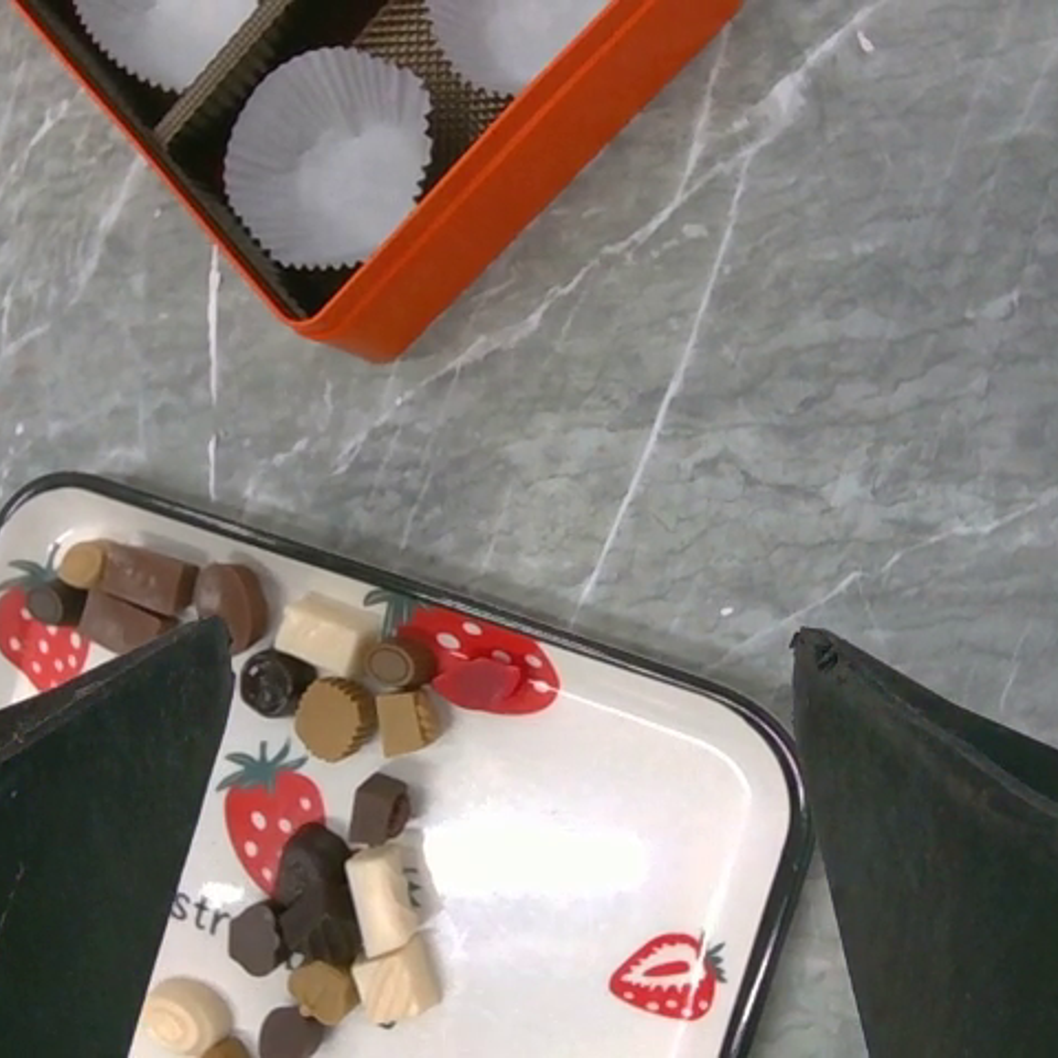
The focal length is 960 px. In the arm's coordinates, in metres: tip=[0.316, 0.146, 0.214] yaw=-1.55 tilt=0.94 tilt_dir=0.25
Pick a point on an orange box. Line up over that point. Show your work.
Orange box: at (571, 111)
Spot straight below the gripper: (696, 598)
Error right in the image: about -0.035 m
Error up in the image: about 0.164 m
Image right, in the arm's axes = (cos(yaw), sin(yaw)) = (cos(-1.55), sin(-1.55)) = (0.021, -1.000)
Image up, in the arm's axes = (-sin(yaw), cos(yaw)) = (1.000, 0.021)
Move = error right * image right + error up * image up = -0.035 * (0.021, -1.000) + 0.164 * (1.000, 0.021) = (0.163, 0.038) m
Target = tip + move = (0.316, 0.146) + (0.163, 0.038) = (0.479, 0.184) m
Length of the move = sqrt(0.163^2 + 0.038^2) = 0.167 m
Lined up to begin with (within 0.02 m)? 0.167 >= 0.02, so no
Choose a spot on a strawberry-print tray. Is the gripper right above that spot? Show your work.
Strawberry-print tray: at (609, 843)
Spot straight below the gripper: (696, 598)
Error right in the image: about -0.031 m
Error up in the image: about -0.088 m
Image right, in the arm's axes = (cos(yaw), sin(yaw)) = (cos(-1.55), sin(-1.55)) = (0.021, -1.000)
Image up, in the arm's axes = (-sin(yaw), cos(yaw)) = (1.000, 0.021)
Move = error right * image right + error up * image up = -0.031 * (0.021, -1.000) + (-0.088) * (1.000, 0.021) = (-0.089, 0.029) m
Target = tip + move = (0.316, 0.146) + (-0.089, 0.029) = (0.227, 0.175) m
Length of the move = sqrt((-0.089)^2 + 0.029^2) = 0.094 m
Lined up (within 0.02 m)? 0.094 >= 0.02, so no
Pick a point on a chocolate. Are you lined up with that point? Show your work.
Chocolate: at (272, 682)
Spot straight below the gripper: (696, 598)
Error right in the image: about -0.162 m
Error up in the image: about -0.034 m
Image right, in the arm's axes = (cos(yaw), sin(yaw)) = (cos(-1.55), sin(-1.55)) = (0.021, -1.000)
Image up, in the arm's axes = (-sin(yaw), cos(yaw)) = (1.000, 0.021)
Move = error right * image right + error up * image up = -0.162 * (0.021, -1.000) + (-0.034) * (1.000, 0.021) = (-0.037, 0.161) m
Target = tip + move = (0.316, 0.146) + (-0.037, 0.161) = (0.279, 0.307) m
Length of the move = sqrt((-0.037)^2 + 0.161^2) = 0.165 m
Lined up (within 0.02 m)? 0.165 >= 0.02, so no
